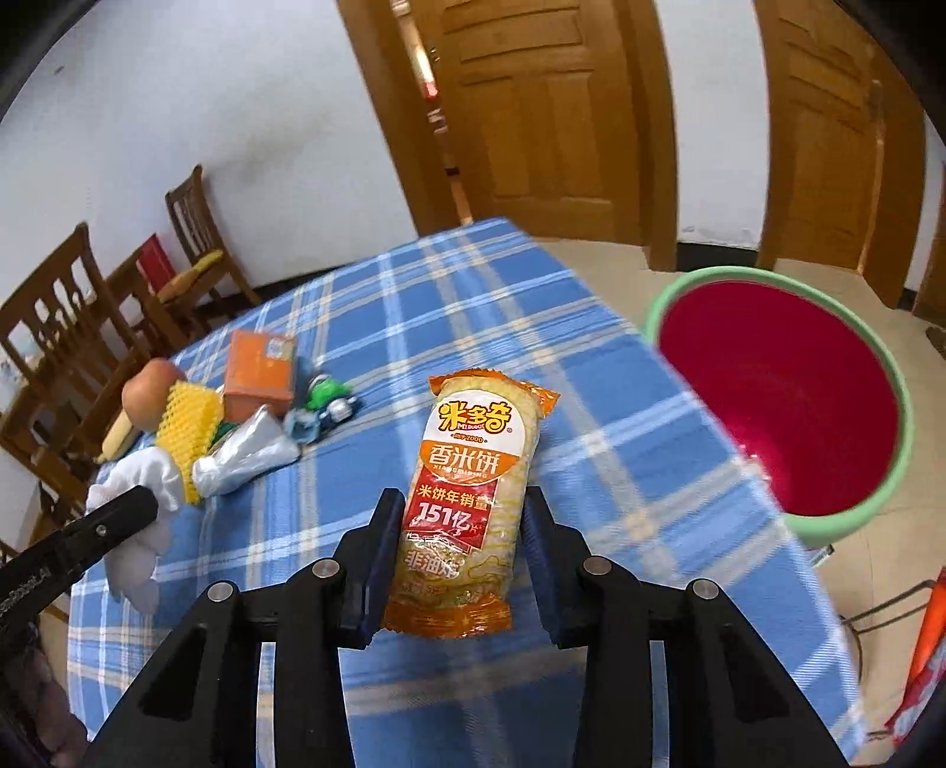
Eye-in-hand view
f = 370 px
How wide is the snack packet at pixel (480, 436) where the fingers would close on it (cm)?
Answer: 3.6 cm
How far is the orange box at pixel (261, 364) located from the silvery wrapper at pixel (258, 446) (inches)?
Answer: 1.9 in
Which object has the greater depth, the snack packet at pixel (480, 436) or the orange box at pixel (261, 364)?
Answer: the orange box
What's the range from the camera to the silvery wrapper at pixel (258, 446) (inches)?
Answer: 7.4 in
